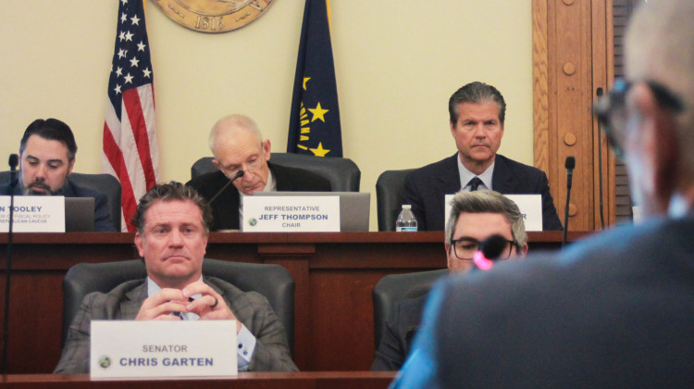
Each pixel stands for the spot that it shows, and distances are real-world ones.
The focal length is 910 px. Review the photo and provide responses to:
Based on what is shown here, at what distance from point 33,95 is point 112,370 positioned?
4.12 meters

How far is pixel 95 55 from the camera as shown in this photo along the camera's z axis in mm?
5836

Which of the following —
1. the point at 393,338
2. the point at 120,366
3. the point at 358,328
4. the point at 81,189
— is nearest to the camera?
the point at 120,366

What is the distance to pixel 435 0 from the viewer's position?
5891mm

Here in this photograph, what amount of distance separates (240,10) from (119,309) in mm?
3196

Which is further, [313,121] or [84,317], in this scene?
[313,121]

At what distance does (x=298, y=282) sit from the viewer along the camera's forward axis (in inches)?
137

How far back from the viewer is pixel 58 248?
3.51 metres

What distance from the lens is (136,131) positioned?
225 inches

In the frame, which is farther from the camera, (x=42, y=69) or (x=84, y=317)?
(x=42, y=69)

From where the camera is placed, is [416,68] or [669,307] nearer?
[669,307]

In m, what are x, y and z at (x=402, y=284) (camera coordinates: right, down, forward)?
(0.18, 0.29, 2.96)

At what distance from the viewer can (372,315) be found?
344 cm

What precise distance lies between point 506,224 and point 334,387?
1.25 metres

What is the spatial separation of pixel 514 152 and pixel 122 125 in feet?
8.11

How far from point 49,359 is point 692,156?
3.09 meters

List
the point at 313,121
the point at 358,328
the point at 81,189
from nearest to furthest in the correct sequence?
the point at 358,328 → the point at 81,189 → the point at 313,121

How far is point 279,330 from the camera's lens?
299 centimetres

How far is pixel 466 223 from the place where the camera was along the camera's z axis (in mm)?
2949

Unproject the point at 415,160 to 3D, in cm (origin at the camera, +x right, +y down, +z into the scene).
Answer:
(43, -22, 585)

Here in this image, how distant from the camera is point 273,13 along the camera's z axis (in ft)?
19.2

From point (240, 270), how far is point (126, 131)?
2805 mm

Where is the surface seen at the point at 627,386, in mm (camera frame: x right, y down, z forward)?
(175, 120, 571)
